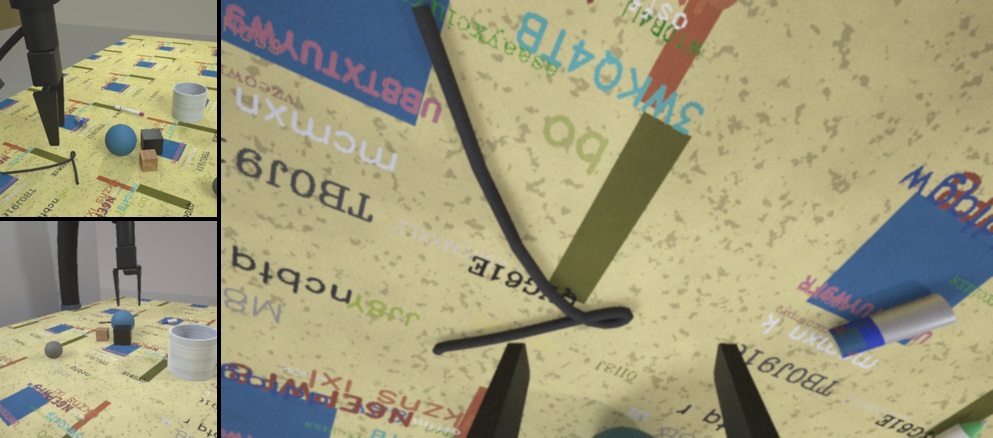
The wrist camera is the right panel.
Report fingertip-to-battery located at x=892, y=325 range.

5.3 inches

